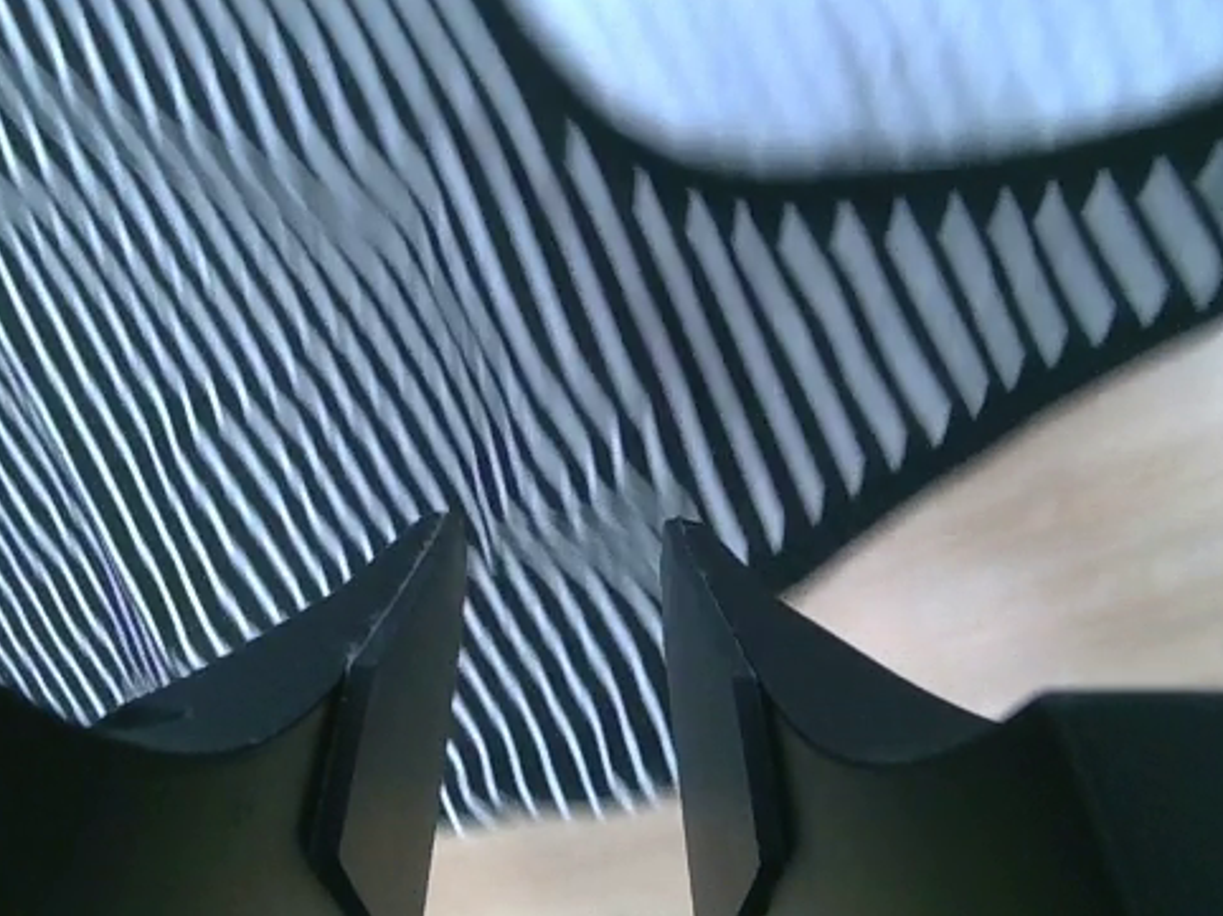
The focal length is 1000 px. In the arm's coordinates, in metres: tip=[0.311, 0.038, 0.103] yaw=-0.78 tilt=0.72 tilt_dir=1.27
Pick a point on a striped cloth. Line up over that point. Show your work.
Striped cloth: at (201, 255)
Where the gripper would land: (706, 403)
Gap right in the picture ~ -0.139 m
Gap up in the picture ~ 0.028 m
Picture right, in the arm's axes = (cos(yaw), sin(yaw)) = (cos(-0.78), sin(-0.78)) = (0.711, -0.703)
Picture up, in the arm's axes = (-sin(yaw), cos(yaw)) = (0.703, 0.711)
Move = gap right * picture right + gap up * picture up = -0.139 * (0.711, -0.703) + 0.028 * (0.703, 0.711) = (-0.079, 0.118) m
Target = tip + move = (0.311, 0.038) + (-0.079, 0.118) = (0.232, 0.156) m
Distance to move = sqrt((-0.079)**2 + 0.118**2) = 0.142 m
Lined up already (within 0.02 m)? 0.142 >= 0.02, so no
